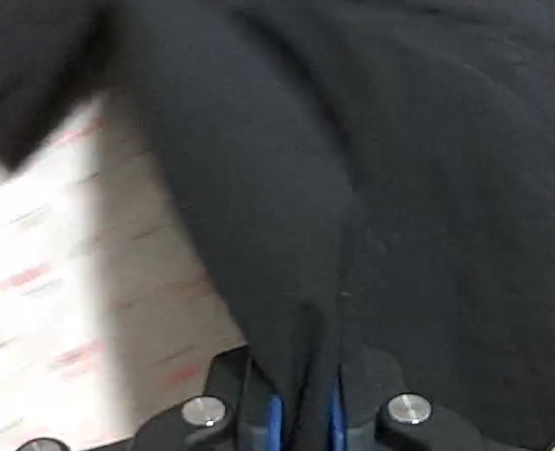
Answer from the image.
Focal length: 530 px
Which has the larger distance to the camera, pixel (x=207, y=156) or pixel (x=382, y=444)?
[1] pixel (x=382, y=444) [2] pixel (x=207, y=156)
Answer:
[2] pixel (x=207, y=156)
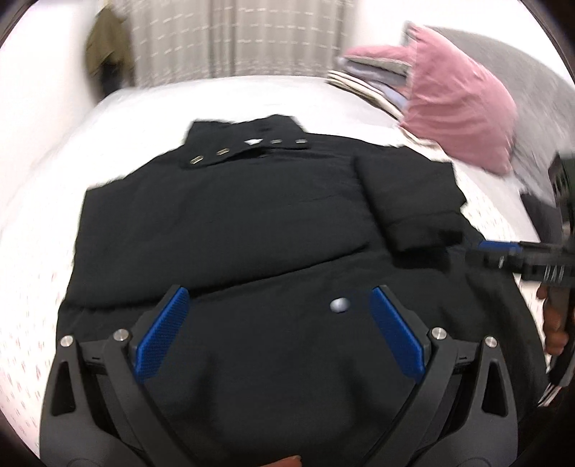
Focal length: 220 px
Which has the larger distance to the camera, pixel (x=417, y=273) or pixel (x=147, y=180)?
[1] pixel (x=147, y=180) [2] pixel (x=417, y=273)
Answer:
[1] pixel (x=147, y=180)
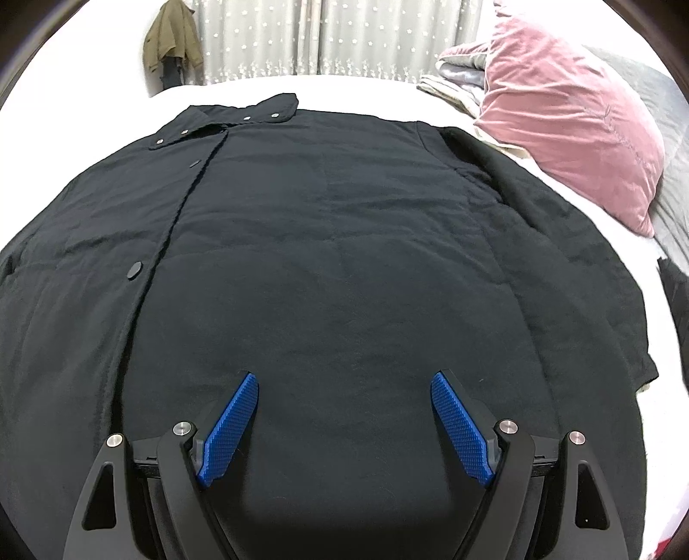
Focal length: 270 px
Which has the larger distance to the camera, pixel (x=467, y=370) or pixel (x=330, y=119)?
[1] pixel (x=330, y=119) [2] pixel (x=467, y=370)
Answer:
[1] pixel (x=330, y=119)
